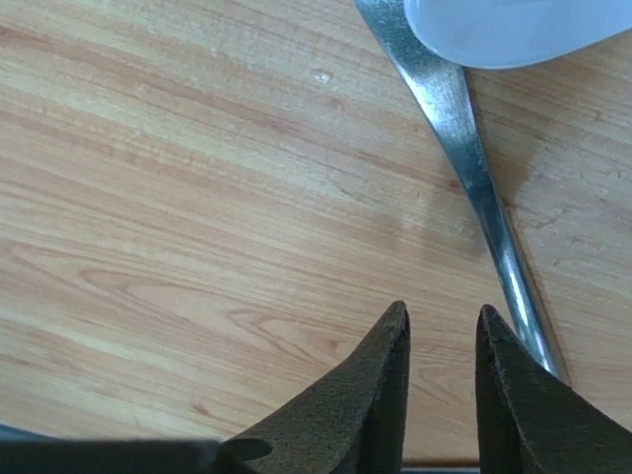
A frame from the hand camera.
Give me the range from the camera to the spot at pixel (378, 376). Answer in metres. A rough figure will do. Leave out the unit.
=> 0.10
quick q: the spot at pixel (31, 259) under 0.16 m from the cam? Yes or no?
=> no
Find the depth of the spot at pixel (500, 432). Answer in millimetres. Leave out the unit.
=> 86
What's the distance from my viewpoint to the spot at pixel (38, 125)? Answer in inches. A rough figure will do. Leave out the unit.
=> 6
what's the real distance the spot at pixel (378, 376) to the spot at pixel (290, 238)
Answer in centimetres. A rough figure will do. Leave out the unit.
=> 7
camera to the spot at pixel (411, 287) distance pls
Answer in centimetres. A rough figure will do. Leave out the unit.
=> 17
